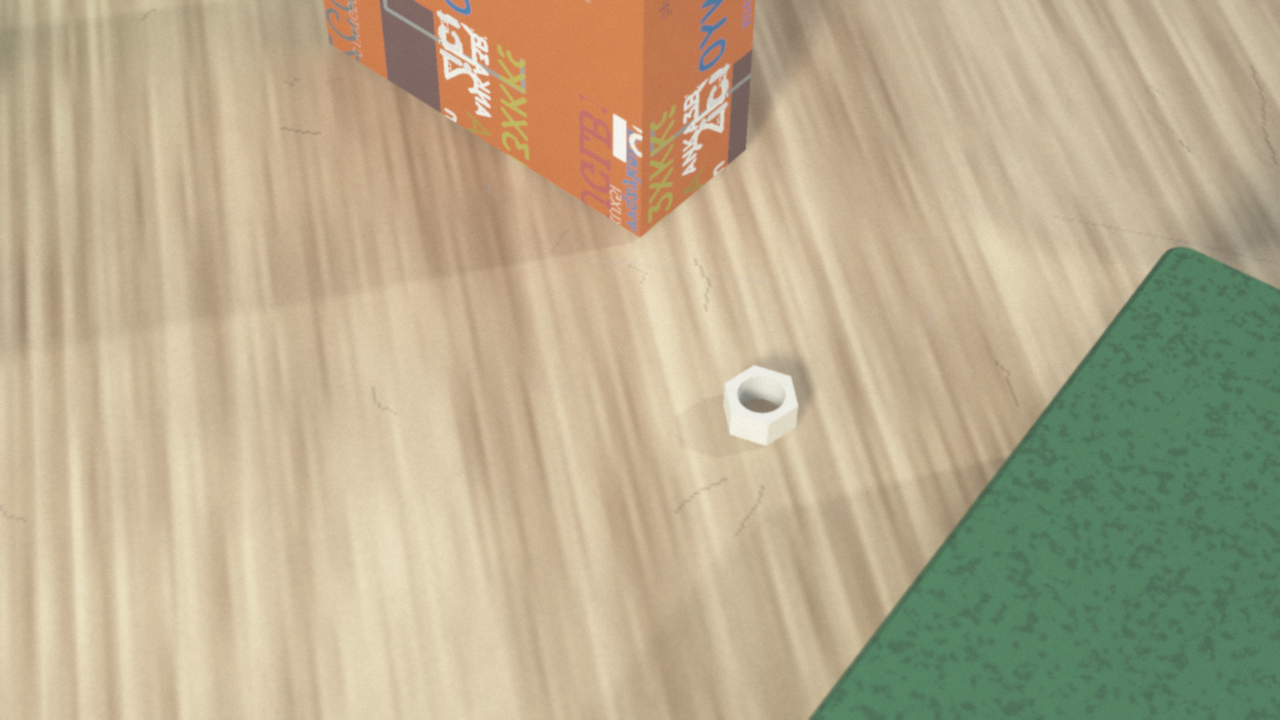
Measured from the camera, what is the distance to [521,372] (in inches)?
12.62

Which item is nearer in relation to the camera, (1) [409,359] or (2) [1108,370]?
(2) [1108,370]

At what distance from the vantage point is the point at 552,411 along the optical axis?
31.6cm

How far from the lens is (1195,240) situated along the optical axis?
340 millimetres

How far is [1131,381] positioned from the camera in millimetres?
270

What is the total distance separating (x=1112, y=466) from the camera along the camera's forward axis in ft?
0.86

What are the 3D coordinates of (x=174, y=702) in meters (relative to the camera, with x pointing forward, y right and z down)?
(0.283, -0.060, 0.044)

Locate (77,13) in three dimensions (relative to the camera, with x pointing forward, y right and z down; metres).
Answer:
(0.372, -0.096, -0.059)

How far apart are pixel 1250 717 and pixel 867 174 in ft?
0.44

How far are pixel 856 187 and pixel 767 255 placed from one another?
21 mm

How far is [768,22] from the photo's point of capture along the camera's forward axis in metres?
0.37

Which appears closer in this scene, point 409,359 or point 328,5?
point 409,359

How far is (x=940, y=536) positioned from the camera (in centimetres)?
30.2

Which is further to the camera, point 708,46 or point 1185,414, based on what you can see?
point 708,46

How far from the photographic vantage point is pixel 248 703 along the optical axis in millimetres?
283

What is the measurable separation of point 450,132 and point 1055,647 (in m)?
0.15

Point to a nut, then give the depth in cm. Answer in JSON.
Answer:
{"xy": [765, 389], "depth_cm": 31.6}
